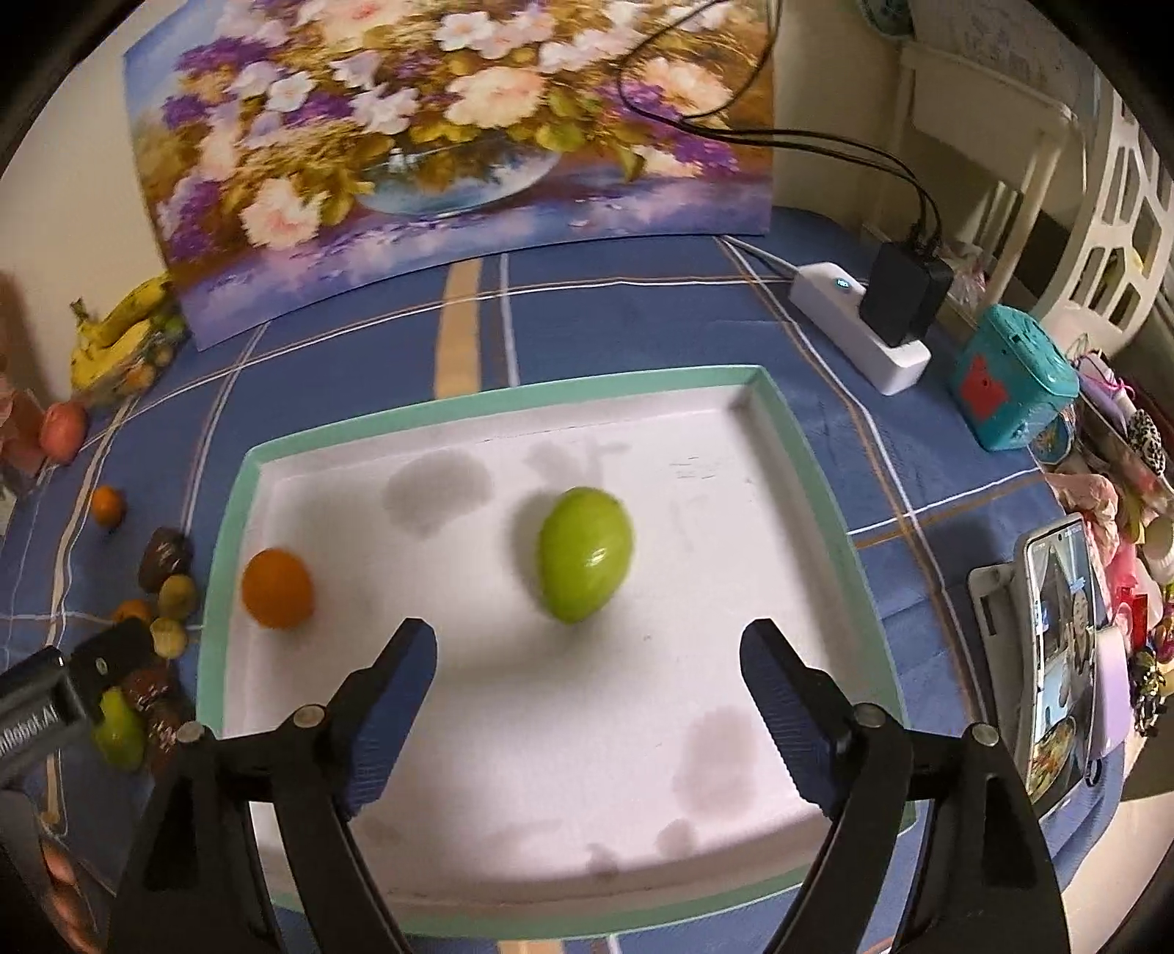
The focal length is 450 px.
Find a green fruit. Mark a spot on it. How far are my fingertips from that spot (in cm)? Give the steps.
Where the fingertips would meet: at (588, 627), depth ≈ 12.9 cm
Green fruit: at (585, 541), depth ≈ 16.3 cm
Forward = object depth - fingertip depth = 16.3 - 12.9 = 3.4 cm
Right of the fingertips ≈ -0.1 cm
Down from the fingertips ≈ -2.2 cm
Distance = √(forward² + right² + down²) = √(3.4² + (-0.1)² + (-2.2)²) = 4.1 cm
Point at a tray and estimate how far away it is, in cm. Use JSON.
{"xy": [593, 776], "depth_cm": 14.9}
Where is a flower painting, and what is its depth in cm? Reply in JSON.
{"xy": [385, 187], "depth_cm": 27.1}
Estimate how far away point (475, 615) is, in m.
0.18
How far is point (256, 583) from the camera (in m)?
0.16
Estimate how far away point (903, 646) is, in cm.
16.6
